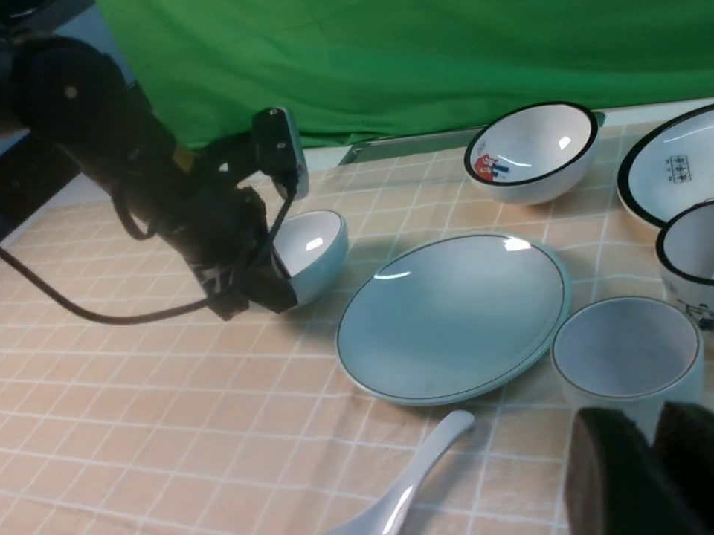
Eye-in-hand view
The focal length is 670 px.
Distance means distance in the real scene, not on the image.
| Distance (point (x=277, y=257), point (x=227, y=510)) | 17.9 cm |
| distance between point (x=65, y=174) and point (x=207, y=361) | 126.0 cm |
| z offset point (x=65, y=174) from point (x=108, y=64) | 129.0 cm |
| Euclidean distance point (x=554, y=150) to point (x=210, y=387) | 36.3 cm |
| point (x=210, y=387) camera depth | 57.4 cm |
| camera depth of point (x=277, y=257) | 49.8 cm |
